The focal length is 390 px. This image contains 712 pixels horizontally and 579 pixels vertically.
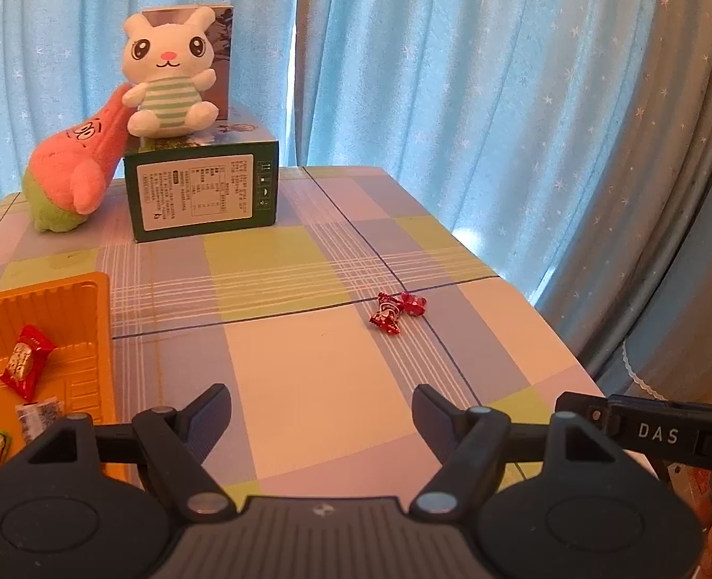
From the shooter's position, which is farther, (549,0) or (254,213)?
(549,0)

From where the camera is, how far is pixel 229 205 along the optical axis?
50.3 centimetres

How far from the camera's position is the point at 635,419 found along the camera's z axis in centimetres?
14.6

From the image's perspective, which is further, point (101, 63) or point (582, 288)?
point (582, 288)

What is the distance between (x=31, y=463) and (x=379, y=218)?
1.962 ft

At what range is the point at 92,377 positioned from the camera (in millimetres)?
300

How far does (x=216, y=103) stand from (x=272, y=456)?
0.498 metres

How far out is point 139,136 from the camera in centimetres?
40.7

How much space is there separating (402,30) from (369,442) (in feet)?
2.442

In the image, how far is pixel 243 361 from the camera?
35.9cm

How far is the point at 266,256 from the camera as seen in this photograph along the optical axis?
49.2 cm

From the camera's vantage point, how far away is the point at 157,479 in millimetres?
64

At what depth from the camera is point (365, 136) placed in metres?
0.825

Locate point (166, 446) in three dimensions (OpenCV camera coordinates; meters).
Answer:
(-0.041, 0.034, 0.073)

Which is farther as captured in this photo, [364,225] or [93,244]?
[364,225]

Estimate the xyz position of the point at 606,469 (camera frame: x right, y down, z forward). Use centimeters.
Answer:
(5.2, 3.6, 6.2)

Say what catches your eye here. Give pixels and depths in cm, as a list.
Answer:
- orange tray [87,300]: 31.4 cm

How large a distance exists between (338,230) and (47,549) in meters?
0.552
